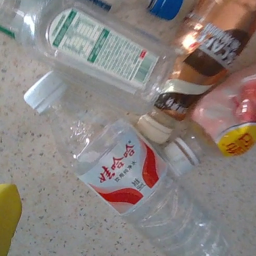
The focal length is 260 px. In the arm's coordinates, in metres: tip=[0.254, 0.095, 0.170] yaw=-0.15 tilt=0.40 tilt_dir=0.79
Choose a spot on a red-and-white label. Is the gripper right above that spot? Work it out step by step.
Red-and-white label: at (122, 177)
Spot straight below the gripper: (111, 126)
Error right in the image ~ 0.006 m
Error up in the image ~ -0.038 m
Image right, in the arm's axes = (cos(yaw), sin(yaw)) = (cos(-0.15), sin(-0.15)) = (0.989, -0.149)
Image up, in the arm's axes = (-sin(yaw), cos(yaw)) = (0.149, 0.989)
Move = error right * image right + error up * image up = 0.006 * (0.989, -0.149) + (-0.038) * (0.149, 0.989) = (0.000, -0.038) m
Target = tip + move = (0.254, 0.095) + (0.000, -0.038) = (0.254, 0.057) m
Distance to move = sqrt(0.000**2 + (-0.038)**2) = 0.038 m
Lined up (within 0.02 m)? 0.038 >= 0.02, so no
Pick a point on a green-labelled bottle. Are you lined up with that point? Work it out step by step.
Green-labelled bottle: at (96, 48)
Spot straight below the gripper: (111, 126)
Error right in the image ~ -0.011 m
Error up in the image ~ 0.058 m
Image right, in the arm's axes = (cos(yaw), sin(yaw)) = (cos(-0.15), sin(-0.15)) = (0.989, -0.149)
Image up, in the arm's axes = (-sin(yaw), cos(yaw)) = (0.149, 0.989)
Move = error right * image right + error up * image up = -0.011 * (0.989, -0.149) + 0.058 * (0.149, 0.989) = (-0.002, 0.059) m
Target = tip + move = (0.254, 0.095) + (-0.002, 0.059) = (0.252, 0.154) m
Distance to move = sqrt((-0.002)**2 + 0.059**2) = 0.059 m
Lined up (within 0.02 m)? 0.059 >= 0.02, so no
